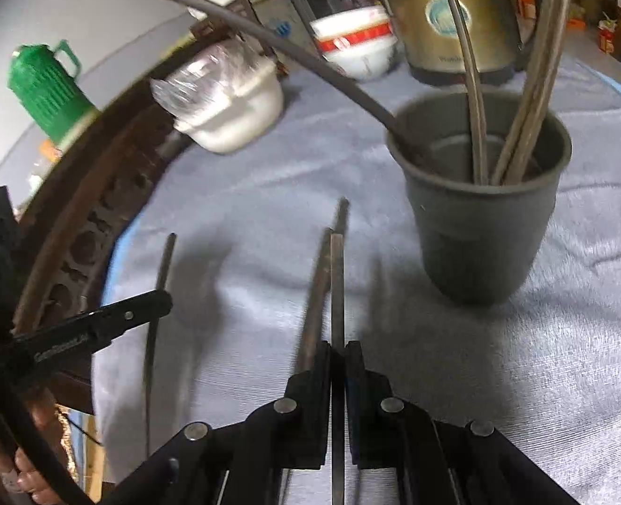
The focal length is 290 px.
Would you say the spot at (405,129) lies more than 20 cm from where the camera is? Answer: Nope.
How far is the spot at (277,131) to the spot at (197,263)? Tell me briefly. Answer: Straight line: 22.6 cm.
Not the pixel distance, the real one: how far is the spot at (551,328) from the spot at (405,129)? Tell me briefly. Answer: Somewhere around 13.7 cm.
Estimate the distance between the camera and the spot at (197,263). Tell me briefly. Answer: Roughly 29.6 cm from the viewpoint.
